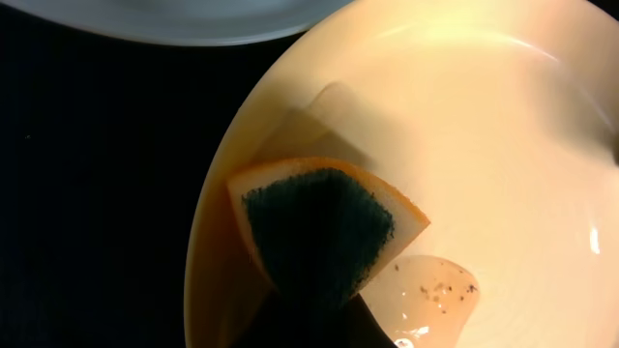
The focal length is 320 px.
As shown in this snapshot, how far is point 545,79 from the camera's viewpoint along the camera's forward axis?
116 mm

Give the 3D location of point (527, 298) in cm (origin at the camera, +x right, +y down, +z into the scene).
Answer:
(8.2, 4.7, 11.8)

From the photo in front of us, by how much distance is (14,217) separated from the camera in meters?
0.09

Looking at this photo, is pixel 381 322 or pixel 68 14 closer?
pixel 68 14

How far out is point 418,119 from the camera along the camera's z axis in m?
0.11

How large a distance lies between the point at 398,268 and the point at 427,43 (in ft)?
0.25

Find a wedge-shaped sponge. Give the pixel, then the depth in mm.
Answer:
(319,227), 72 mm

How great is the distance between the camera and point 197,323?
0.278 ft

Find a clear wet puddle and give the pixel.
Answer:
(436, 289)

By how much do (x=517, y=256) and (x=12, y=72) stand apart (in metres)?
0.17

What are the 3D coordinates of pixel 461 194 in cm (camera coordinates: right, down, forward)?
(5.4, 0.7, 11.2)

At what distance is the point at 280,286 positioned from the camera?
0.232 feet

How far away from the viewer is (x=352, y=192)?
7.4 centimetres

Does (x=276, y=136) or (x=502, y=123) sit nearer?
(x=276, y=136)

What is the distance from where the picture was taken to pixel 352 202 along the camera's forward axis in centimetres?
7.4

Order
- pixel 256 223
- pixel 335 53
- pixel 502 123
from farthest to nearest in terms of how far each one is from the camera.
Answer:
pixel 502 123
pixel 335 53
pixel 256 223

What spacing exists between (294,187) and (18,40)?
0.289 feet

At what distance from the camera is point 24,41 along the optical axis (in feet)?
0.28
